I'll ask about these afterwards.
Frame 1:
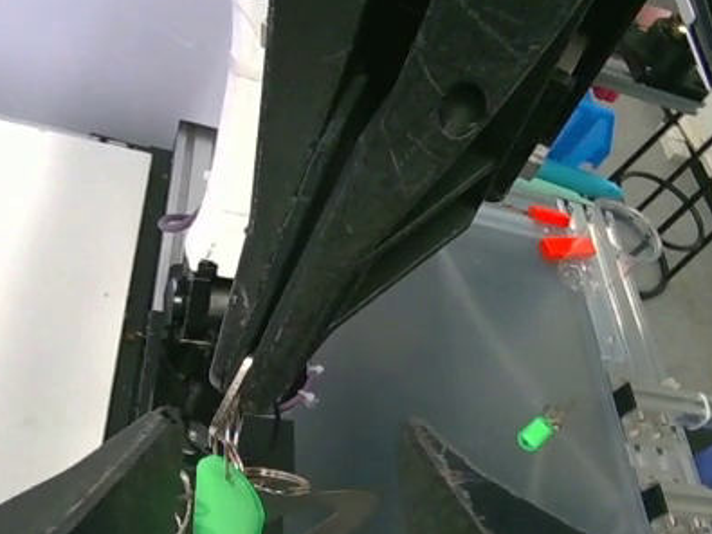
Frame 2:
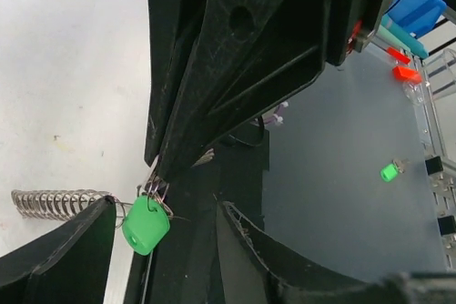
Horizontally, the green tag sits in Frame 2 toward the left.
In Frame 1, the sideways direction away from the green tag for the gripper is right.
